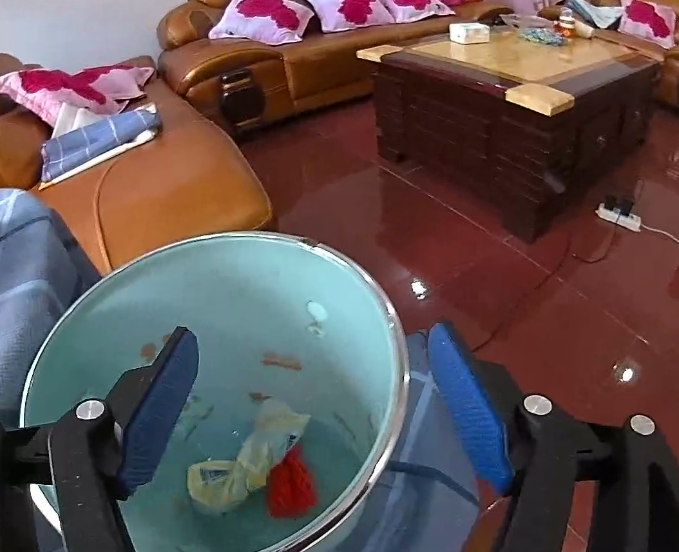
how far between the spot at (127, 88) and the spot at (40, 286)
a. 7365 mm
b. 3473 mm
c. 1638 mm
Answer: c.
If I'm looking through this camera, how far away is the spot at (127, 88)?
a. 1440 mm
b. 432 mm
c. 645 mm
d. 963 mm
Answer: a.
Tell me the distance from the camera to the spot at (40, 286).
a. 227 mm
b. 319 mm
Answer: a.
What's the depth to the spot at (113, 86)?
a. 1379 mm
b. 2068 mm
c. 3100 mm
d. 4648 mm
Answer: a.
Is the spot at (416, 434) more in the foreground than the spot at (562, 215)?
a. Yes
b. No
Answer: a.
Estimate the true distance between the spot at (562, 215) and the spot at (321, 537).
a. 4090 mm
b. 7222 mm
c. 1312 mm
d. 2316 mm
Answer: c.
